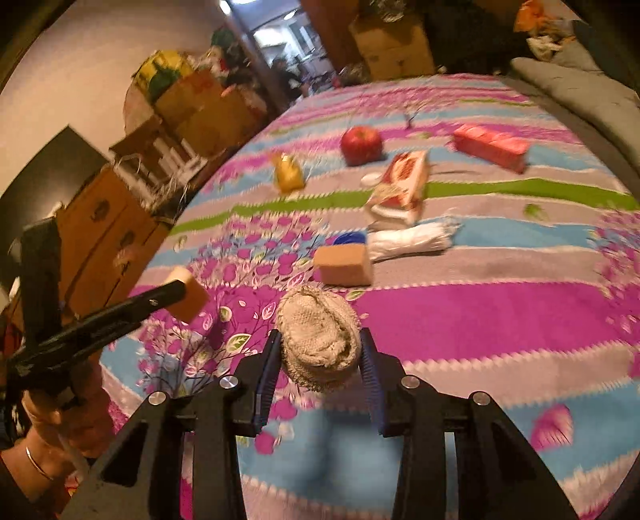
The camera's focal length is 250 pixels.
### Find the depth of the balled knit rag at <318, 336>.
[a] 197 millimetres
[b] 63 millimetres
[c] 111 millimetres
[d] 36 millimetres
c

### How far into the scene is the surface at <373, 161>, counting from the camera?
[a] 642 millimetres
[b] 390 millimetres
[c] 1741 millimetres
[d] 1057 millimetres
b

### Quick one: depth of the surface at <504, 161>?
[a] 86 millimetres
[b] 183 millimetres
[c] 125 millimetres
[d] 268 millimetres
d

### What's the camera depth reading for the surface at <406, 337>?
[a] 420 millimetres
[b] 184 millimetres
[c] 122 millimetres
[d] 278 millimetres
b

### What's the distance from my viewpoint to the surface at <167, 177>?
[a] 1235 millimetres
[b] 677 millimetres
a

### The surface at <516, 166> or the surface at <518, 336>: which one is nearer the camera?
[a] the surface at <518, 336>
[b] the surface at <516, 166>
a

